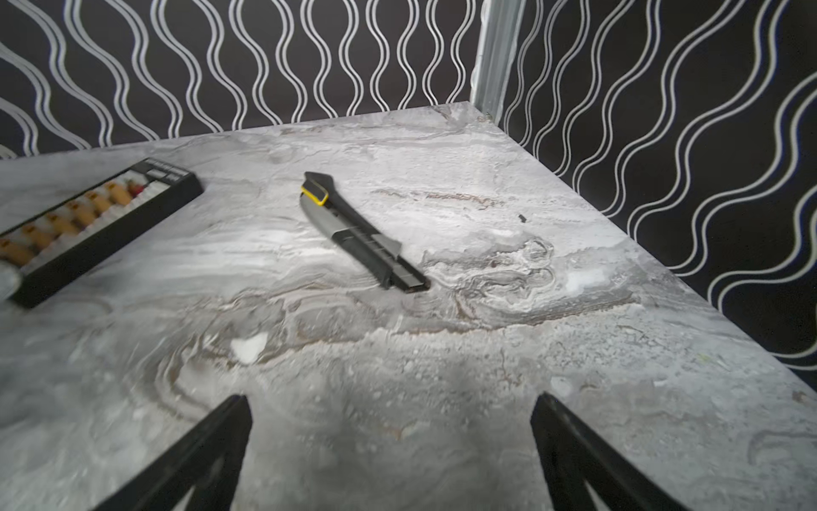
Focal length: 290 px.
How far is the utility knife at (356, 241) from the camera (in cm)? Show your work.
Physical size ≈ 2.9 cm
Edge pixels: (346, 252), (372, 225)
Size in the image = √((372 - 346)² + (252 - 225)²) = 37 px
Distance = focal length · physical size / size in the image = 290 · 2.9 / 37 = 22.7 cm
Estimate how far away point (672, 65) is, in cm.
23.0
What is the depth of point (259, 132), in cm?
37.0
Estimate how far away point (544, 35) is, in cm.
35.5
